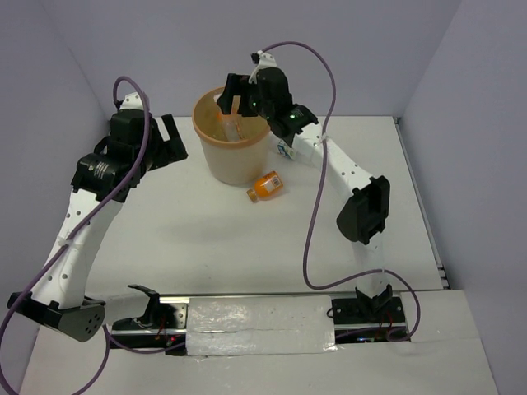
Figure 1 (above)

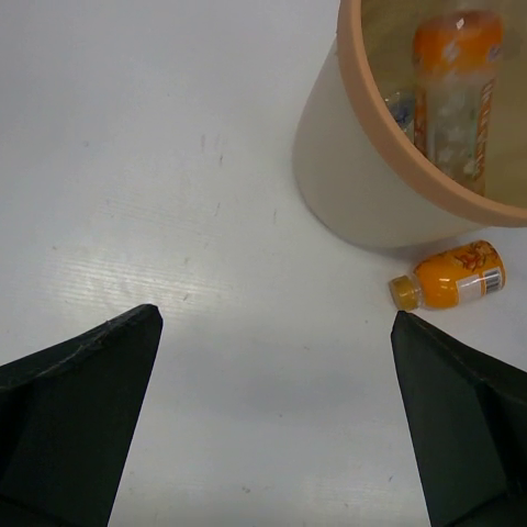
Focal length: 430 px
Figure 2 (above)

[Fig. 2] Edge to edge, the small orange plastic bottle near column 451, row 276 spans 5.8 centimetres.
